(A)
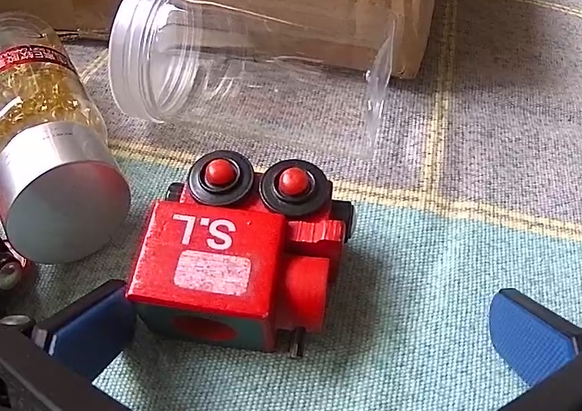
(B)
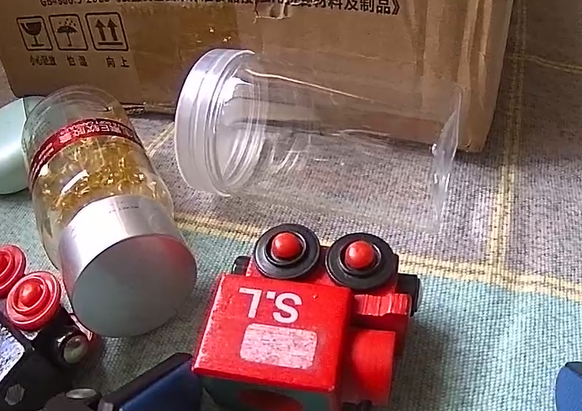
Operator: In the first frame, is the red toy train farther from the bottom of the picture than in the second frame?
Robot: Yes.
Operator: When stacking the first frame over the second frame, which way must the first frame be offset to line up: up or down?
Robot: Down.
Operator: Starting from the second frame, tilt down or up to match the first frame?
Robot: Down.
